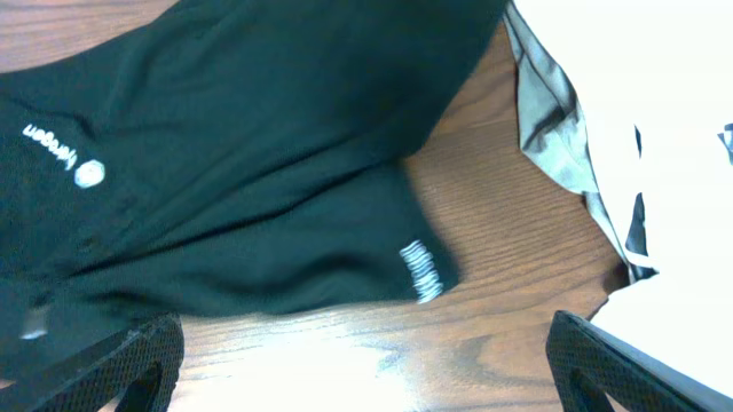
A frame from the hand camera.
Input: Is the dark fabric at (x=250, y=109) positioned to the left or right of the gripper in this frame?
Output: left
Input: With respect to the gripper, is the logo at (x=416, y=255) located on the left or on the right?
Output: right
Input: How far ahead along the tool axis is the dark fabric at (x=250, y=109) from the TCP in millimeters? Just the number.
Output: 285
Input: how far till the fingertips are even with the logo at (x=416, y=255)
Answer in millimeters. Just the number.
Output: 205
